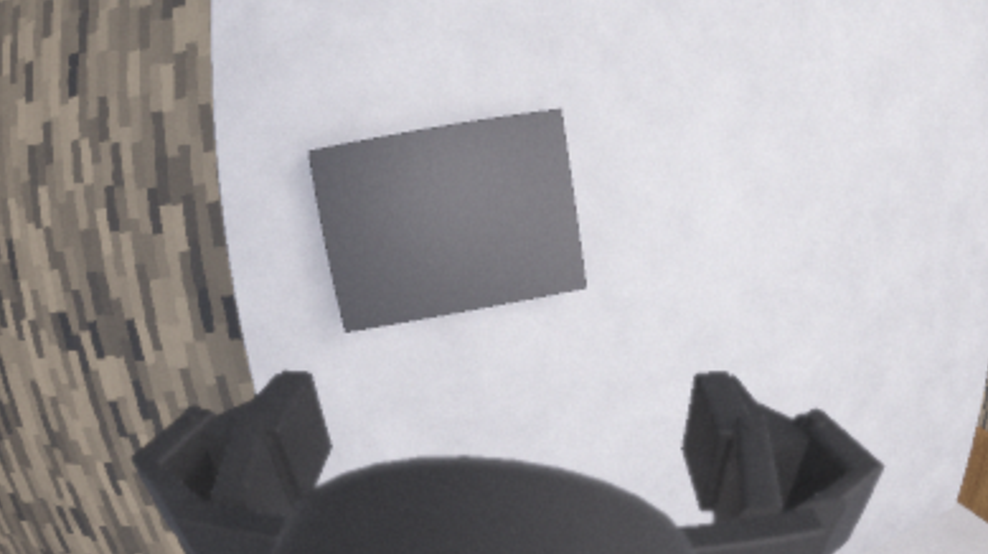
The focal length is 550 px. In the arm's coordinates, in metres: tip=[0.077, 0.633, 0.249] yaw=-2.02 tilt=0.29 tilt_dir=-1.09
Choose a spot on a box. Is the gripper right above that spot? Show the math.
Box: pixel (448, 219)
Where the gripper would land: (460, 239)
Error right in the image: about -0.009 m
Error up in the image: about 0.014 m
Image right, in the arm's axes = (cos(yaw), sin(yaw)) = (cos(-2.02), sin(-2.02)) = (-0.434, -0.901)
Image up, in the arm's axes = (-sin(yaw), cos(yaw)) = (0.901, -0.434)
Move = error right * image right + error up * image up = -0.009 * (-0.434, -0.901) + 0.014 * (0.901, -0.434) = (0.017, 0.002) m
New position = tip + move = (0.077, 0.633) + (0.017, 0.002) = (0.094, 0.635) m
Length of the move = sqrt(0.017^2 + 0.002^2) = 0.017 m
Lined up (within 0.02 m)? 0.017 < 0.02, so yes
